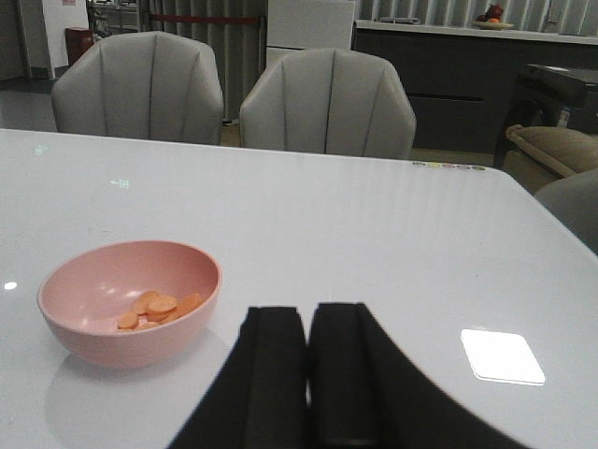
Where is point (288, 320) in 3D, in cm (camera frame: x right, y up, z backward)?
(-0.2, -2.4, -10.2)

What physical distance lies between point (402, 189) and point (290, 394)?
69.7 cm

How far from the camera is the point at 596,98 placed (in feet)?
5.01

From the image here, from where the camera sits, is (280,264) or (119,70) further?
(119,70)

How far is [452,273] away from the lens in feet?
1.69

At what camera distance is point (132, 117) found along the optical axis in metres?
1.37

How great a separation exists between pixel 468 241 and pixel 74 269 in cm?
45.4

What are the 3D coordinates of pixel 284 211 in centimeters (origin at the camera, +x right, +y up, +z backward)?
(-1.7, 0.2, -63.9)

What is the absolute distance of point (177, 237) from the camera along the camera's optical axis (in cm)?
55.1

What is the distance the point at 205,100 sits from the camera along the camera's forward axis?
1.27m

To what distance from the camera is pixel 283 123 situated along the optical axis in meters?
1.29

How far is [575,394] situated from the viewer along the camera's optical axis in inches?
14.13

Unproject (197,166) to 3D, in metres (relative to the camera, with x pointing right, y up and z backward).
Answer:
(-0.170, 0.080, -0.790)

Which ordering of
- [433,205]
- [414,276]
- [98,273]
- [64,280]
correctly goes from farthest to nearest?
[433,205] > [414,276] > [98,273] > [64,280]

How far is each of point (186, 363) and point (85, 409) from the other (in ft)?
0.24

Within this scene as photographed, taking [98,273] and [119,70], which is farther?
[119,70]

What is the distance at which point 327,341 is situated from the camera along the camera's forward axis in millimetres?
93

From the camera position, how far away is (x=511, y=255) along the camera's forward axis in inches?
22.11

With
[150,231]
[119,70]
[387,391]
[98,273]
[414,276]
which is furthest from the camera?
[119,70]

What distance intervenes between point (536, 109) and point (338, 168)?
4.333ft

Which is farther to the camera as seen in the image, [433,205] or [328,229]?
[433,205]

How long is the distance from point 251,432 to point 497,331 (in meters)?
0.41

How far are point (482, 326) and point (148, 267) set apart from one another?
308 millimetres
